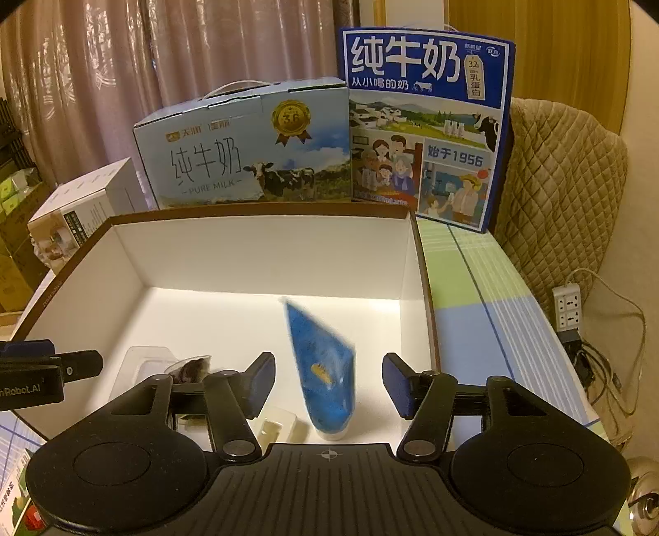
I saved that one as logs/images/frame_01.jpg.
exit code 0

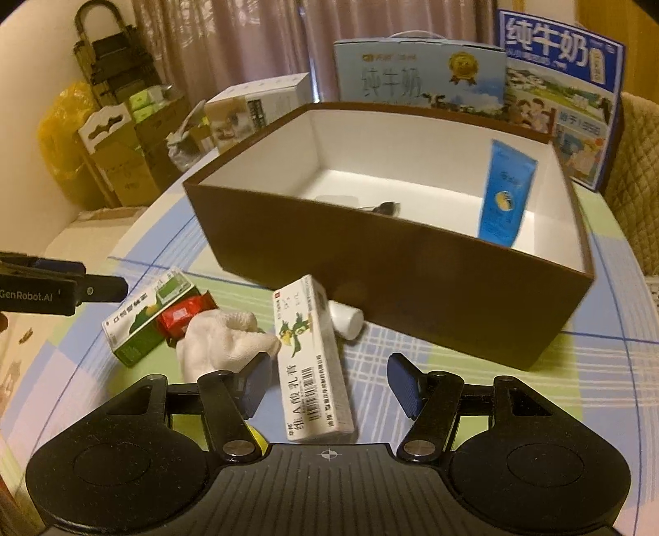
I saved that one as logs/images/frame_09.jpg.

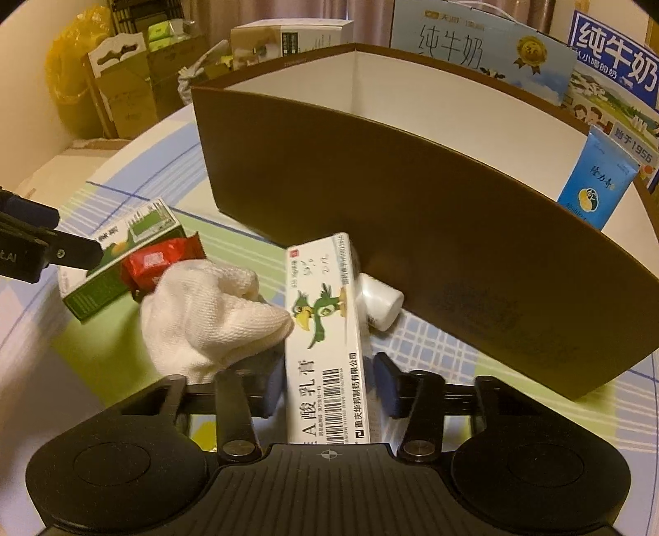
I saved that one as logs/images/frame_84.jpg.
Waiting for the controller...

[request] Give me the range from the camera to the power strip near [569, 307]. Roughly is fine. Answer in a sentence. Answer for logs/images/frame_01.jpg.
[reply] The camera sees the power strip near [569, 307] at a depth of 0.57 m.
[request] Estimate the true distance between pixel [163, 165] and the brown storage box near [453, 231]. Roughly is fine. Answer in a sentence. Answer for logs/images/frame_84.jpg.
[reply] Pixel [163, 165] and the brown storage box near [453, 231] are 0.34 m apart.
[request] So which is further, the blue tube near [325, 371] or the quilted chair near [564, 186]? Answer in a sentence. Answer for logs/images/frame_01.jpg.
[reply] Ranking the blue tube near [325, 371] and the quilted chair near [564, 186] by depth, the farther comes out as the quilted chair.
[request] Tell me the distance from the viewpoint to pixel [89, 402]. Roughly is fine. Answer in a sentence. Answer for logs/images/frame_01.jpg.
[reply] The z-distance from the camera to pixel [89, 402] is 0.24 m.
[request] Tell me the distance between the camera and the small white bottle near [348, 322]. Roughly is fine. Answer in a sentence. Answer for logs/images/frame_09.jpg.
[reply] Seen from the camera, the small white bottle near [348, 322] lies at a depth of 0.25 m.
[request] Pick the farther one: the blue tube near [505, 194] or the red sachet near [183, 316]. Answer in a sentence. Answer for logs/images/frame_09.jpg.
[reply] Of the pair the blue tube near [505, 194] and the red sachet near [183, 316], the one farther out is the red sachet.
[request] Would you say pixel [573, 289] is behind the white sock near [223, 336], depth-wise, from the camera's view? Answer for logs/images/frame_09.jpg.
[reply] no
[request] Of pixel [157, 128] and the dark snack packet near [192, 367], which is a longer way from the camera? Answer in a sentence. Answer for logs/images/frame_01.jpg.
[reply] Comparing the dark snack packet near [192, 367] and pixel [157, 128], the more distant object is pixel [157, 128].
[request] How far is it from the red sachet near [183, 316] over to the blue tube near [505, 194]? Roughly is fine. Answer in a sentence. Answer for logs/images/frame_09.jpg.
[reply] The 3D distance between the red sachet near [183, 316] and the blue tube near [505, 194] comes to 0.30 m.
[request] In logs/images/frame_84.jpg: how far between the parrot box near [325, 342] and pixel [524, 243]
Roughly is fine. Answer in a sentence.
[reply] The 3D distance between the parrot box near [325, 342] and pixel [524, 243] comes to 0.11 m.
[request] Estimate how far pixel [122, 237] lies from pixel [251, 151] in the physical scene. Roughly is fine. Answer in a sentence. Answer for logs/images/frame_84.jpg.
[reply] In the real scene, pixel [251, 151] and pixel [122, 237] are separated by 0.12 m, point to point.
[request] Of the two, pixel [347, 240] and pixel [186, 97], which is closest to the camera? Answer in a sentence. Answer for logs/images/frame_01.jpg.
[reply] Of pixel [347, 240] and pixel [186, 97], nearest the camera position is pixel [347, 240].
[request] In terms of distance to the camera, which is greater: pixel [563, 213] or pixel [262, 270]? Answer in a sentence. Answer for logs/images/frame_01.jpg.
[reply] Of the pair pixel [563, 213] and pixel [262, 270], the one farther out is pixel [563, 213].
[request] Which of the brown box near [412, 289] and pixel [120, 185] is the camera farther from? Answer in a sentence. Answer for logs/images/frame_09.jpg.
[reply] Ranking the brown box near [412, 289] and pixel [120, 185] by depth, the farther comes out as pixel [120, 185].
